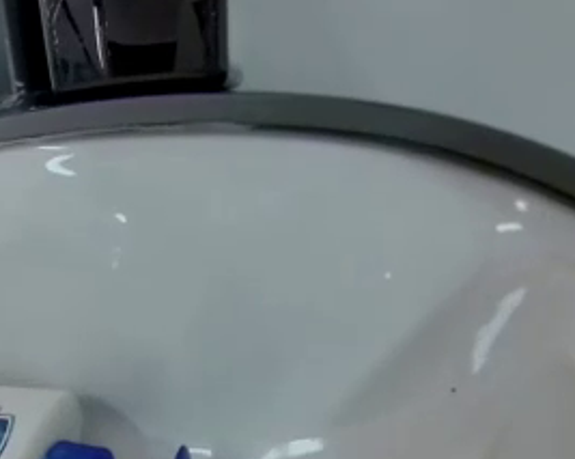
Guess how far the spot at pixel (197, 242) is from the lens.
104 mm
Q: distance between the spot at pixel (39, 378) and the spot at pixel (259, 300)?
105 mm
Tell me the distance between the spot at pixel (197, 242) and the spot at pixel (225, 423).
70 mm
The spot at pixel (119, 171) closer than 40 mm to the lens?
no
What's the distance from my viewpoint to the spot at pixel (39, 378)?
103 mm
quick q: the spot at pixel (410, 229) under 40 mm from the cam?
no
